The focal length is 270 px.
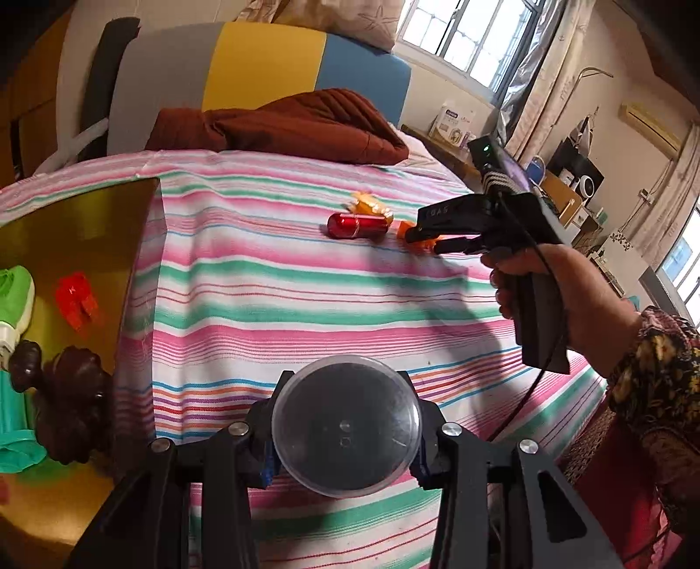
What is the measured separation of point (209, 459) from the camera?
2.40 inches

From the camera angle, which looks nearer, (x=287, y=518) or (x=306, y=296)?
(x=287, y=518)

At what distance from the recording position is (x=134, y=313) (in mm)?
106

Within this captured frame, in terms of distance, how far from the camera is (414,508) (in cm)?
12.3

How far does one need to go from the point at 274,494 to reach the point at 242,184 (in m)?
0.33

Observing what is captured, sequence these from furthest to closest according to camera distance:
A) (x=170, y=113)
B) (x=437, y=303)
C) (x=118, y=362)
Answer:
(x=170, y=113) > (x=437, y=303) > (x=118, y=362)

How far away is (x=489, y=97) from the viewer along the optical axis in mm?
1157

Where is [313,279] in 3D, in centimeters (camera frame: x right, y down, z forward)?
(-2.7, -2.2, 22.9)

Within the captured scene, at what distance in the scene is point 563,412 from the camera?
0.697ft

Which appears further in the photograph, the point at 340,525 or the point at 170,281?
the point at 170,281

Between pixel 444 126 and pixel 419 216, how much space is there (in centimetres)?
117.3

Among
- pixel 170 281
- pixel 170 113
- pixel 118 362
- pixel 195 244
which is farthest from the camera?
pixel 170 113

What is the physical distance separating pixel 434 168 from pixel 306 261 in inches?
22.95

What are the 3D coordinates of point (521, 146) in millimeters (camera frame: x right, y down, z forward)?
(1124, -1009, 1219)

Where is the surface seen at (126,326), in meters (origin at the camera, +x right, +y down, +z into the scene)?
(-0.099, 0.009, 0.093)

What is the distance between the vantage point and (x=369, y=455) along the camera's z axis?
7.5cm

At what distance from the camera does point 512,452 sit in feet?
0.22

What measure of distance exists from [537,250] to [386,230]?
18.1 centimetres

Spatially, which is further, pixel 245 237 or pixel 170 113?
pixel 170 113

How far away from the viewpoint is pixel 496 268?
0.21 m

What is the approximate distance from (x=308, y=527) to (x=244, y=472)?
77mm

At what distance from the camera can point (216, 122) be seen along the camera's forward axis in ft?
1.18

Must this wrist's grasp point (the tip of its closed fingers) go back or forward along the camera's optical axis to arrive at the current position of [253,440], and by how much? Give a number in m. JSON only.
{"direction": "back", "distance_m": 0.055}

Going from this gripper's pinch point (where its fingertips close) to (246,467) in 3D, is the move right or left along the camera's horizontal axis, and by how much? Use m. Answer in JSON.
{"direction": "left", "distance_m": 0.029}

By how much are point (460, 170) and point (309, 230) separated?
952mm

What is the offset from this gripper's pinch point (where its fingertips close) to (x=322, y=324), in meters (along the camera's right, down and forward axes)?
(-0.016, -0.021, 0.068)

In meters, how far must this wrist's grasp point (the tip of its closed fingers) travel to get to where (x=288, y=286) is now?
0.11
